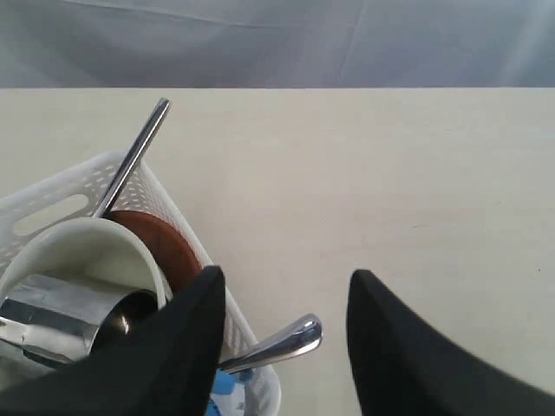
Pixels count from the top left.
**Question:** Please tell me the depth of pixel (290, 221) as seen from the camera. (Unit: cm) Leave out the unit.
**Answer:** 39.6

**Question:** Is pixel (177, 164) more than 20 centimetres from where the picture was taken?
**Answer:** Yes.

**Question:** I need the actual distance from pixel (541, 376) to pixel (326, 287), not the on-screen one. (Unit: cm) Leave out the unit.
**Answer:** 17.5

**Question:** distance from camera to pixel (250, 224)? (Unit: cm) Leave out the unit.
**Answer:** 39.3

